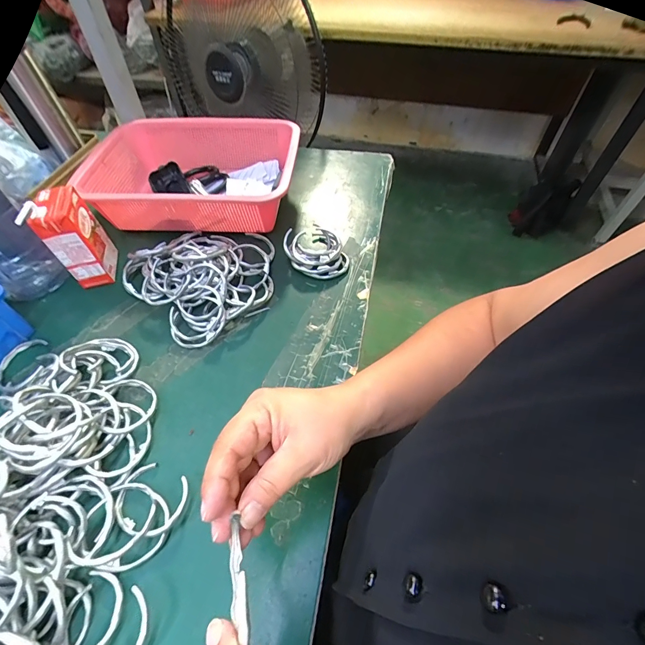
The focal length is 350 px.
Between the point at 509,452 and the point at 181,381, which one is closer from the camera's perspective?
the point at 509,452

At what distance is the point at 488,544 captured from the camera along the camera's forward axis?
155 millimetres

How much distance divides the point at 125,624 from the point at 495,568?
0.888 feet

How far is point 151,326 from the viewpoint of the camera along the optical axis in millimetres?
428

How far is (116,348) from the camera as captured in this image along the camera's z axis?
0.401 m

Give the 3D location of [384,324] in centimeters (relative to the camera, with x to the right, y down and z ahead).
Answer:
(23.0, 0.6, 130.8)

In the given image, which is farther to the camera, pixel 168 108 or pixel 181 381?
pixel 168 108

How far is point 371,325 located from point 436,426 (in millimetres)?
1090

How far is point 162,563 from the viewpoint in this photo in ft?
0.923

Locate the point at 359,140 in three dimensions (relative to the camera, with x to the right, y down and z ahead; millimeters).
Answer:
(205, -1018, 1963)

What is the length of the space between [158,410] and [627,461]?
36.5 cm

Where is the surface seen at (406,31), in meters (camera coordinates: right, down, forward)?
(0.240, -0.830, 1.003)

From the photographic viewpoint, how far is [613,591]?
124 mm

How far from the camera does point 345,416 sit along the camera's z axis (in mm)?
244

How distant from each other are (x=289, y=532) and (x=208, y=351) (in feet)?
0.684

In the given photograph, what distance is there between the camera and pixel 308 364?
38.8cm

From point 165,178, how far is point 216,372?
0.345 m

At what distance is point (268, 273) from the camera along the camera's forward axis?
0.463 m

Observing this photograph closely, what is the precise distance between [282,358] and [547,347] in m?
0.262

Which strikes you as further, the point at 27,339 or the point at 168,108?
the point at 168,108

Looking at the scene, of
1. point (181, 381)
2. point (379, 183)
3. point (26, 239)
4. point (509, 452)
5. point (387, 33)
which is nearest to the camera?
point (509, 452)

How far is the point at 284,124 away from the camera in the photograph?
0.550 metres

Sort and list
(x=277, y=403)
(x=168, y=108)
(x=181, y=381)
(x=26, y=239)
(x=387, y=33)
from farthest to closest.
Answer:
(x=168, y=108) → (x=387, y=33) → (x=26, y=239) → (x=181, y=381) → (x=277, y=403)
